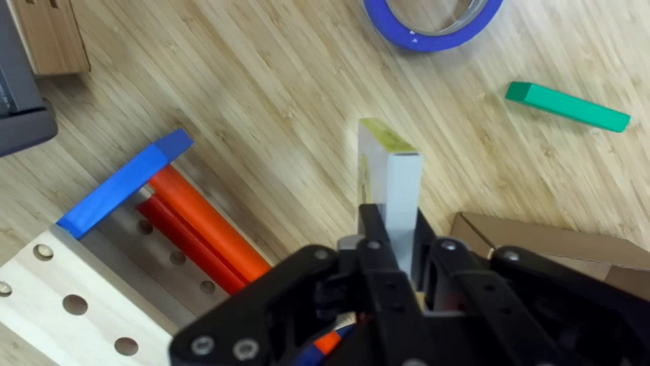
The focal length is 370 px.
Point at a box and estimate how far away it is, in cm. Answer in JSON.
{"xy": [601, 255], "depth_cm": 30.3}
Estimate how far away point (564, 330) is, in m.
0.105
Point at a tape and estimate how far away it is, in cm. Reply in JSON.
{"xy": [416, 39], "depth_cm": 27.0}
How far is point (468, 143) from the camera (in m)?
0.327
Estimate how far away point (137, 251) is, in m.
0.338
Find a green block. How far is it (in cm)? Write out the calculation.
Location: (538, 97)
Endpoints: (509, 87), (627, 125)
Apparent span = √((627 − 509)² + (125 − 87)²) = 124 px
Real span ≈ 9.6 cm
Distance from the camera = focal length × real span / apparent span = 370 × 9.6 / 124 = 28.6 cm
